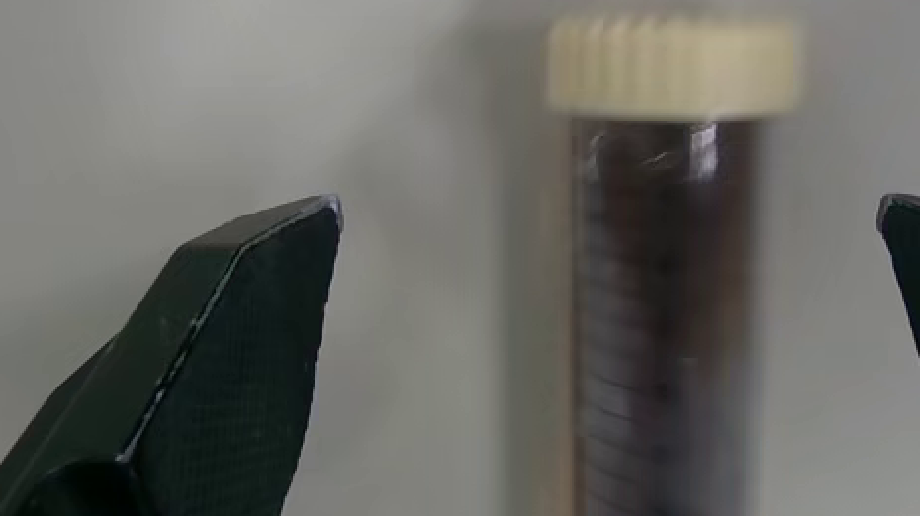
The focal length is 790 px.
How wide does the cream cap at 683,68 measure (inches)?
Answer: Probably around 0.6 inches.
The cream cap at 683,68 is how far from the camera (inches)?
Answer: About 4.3 inches from the camera.
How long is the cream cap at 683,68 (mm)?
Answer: It measures roughly 39 millimeters.
